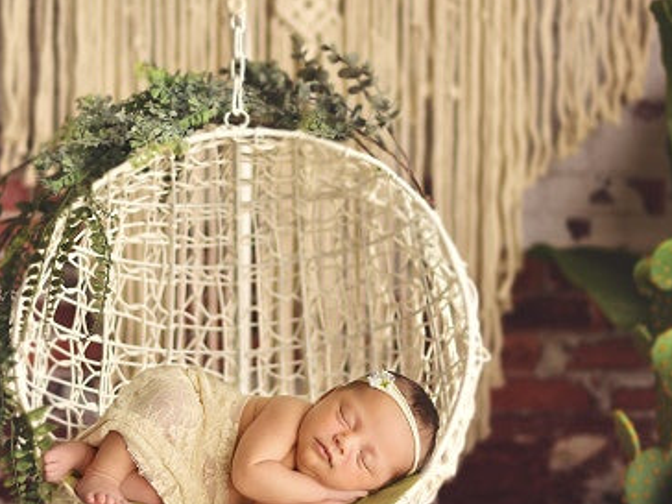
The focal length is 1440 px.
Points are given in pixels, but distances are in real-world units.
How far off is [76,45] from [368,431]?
3.83 ft

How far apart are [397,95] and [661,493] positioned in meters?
0.99

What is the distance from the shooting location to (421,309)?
2364 mm

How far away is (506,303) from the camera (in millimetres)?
3089

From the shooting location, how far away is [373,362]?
8.53 ft

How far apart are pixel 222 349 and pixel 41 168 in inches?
27.0

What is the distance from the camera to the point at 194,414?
2289 mm

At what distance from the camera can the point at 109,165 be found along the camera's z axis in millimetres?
2290

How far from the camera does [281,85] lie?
243 centimetres

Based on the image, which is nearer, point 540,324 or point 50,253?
point 50,253

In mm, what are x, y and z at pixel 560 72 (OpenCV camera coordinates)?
(476, -381, 3102)

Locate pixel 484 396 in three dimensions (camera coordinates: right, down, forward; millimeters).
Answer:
(314, 305, 3075)

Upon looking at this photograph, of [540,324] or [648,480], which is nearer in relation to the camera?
[648,480]

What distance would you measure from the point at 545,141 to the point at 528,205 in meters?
0.15

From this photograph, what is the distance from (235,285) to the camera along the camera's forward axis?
2.63 metres

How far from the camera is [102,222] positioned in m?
2.20

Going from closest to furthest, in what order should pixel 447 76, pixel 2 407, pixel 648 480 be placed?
pixel 2 407
pixel 648 480
pixel 447 76

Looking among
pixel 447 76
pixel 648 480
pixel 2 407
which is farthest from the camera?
pixel 447 76

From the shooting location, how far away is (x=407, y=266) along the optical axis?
250 centimetres

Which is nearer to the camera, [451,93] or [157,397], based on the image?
[157,397]

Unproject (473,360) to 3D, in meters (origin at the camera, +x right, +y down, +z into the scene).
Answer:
(0.21, 0.16, 2.17)

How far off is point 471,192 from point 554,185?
21 cm

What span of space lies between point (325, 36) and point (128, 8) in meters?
0.41
